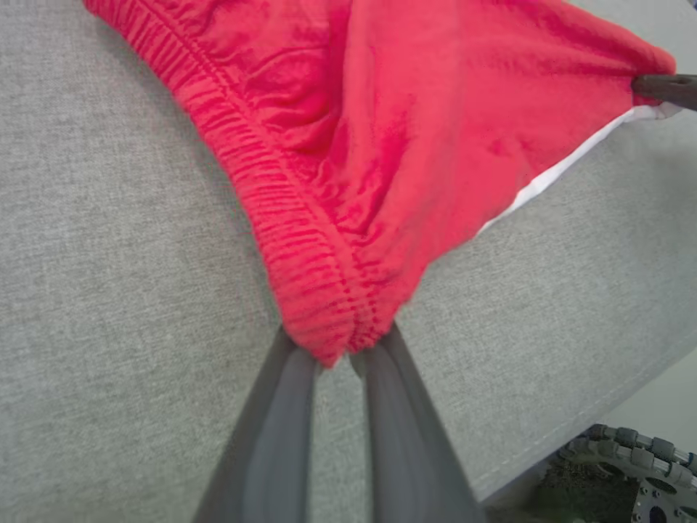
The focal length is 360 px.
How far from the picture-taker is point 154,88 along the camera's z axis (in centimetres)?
13.4

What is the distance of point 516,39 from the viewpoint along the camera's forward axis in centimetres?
20.1

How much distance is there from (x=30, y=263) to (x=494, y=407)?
17.8 cm

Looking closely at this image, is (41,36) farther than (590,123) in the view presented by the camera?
No

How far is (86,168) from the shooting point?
0.117 m

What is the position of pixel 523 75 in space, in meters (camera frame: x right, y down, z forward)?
(0.100, -0.107, 0.202)

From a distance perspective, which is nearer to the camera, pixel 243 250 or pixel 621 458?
pixel 243 250

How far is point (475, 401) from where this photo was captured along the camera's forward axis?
0.148 metres

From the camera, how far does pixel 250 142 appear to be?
4.48 inches

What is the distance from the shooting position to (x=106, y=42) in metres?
0.134

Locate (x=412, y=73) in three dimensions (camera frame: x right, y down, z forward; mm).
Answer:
(27, -79, 146)

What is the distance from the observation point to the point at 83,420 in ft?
0.327

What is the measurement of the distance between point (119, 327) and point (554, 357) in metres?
0.179

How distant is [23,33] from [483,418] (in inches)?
9.50

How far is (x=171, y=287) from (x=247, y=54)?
9.0 centimetres

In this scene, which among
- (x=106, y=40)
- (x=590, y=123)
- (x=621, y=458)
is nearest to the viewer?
(x=106, y=40)

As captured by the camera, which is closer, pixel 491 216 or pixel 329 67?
pixel 329 67

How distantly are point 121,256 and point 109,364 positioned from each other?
3.5cm

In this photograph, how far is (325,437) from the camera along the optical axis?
0.409 ft

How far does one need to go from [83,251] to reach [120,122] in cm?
5.2

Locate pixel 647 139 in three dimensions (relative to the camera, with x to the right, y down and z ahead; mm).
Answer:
(202, -83, 240)

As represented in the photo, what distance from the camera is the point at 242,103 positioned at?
0.123 m

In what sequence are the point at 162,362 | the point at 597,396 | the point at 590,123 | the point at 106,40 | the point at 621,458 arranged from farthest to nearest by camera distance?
the point at 621,458
the point at 590,123
the point at 597,396
the point at 106,40
the point at 162,362
